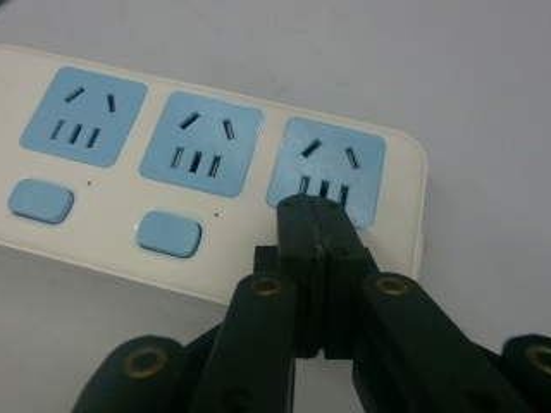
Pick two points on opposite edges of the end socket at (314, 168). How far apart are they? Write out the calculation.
Physical size ≈ 3.4 cm
Endpoints: (277, 159), (379, 184)
Size in pixels = √((379 − 277)² + (184 − 159)²) = 105 px
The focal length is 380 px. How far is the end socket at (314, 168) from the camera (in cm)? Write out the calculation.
Depth = focal length × physical size ÷ size in pixels = 380 × 3.4 ÷ 105 = 12.3 cm
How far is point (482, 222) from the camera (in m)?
0.147
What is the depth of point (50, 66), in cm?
13.4
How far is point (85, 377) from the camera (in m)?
0.125
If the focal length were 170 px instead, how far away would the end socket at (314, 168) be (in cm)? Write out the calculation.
Depth = focal length × physical size ÷ size in pixels = 170 × 3.4 ÷ 105 = 5.5 cm
